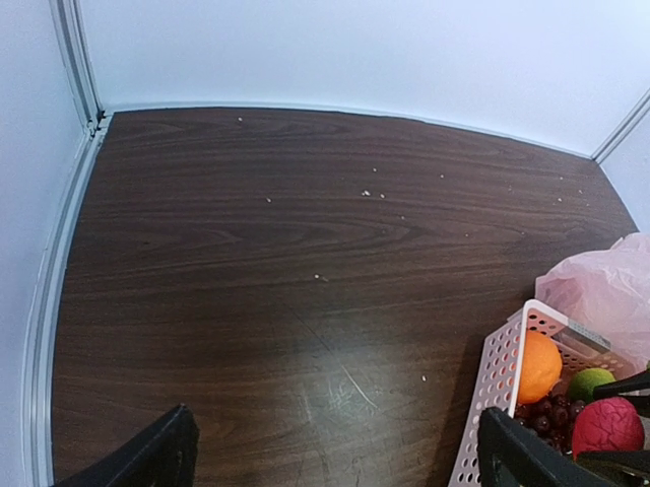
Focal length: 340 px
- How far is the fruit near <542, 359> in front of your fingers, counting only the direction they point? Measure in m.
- about 0.147 m
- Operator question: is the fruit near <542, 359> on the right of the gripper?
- yes
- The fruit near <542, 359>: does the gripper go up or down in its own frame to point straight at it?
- down
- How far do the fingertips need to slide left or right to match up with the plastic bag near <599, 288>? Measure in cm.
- right: 28.1 cm
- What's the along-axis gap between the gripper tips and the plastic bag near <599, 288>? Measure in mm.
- about 186 mm
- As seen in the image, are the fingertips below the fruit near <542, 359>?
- yes
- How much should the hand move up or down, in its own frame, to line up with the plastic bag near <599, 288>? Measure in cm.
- down: 6.5 cm
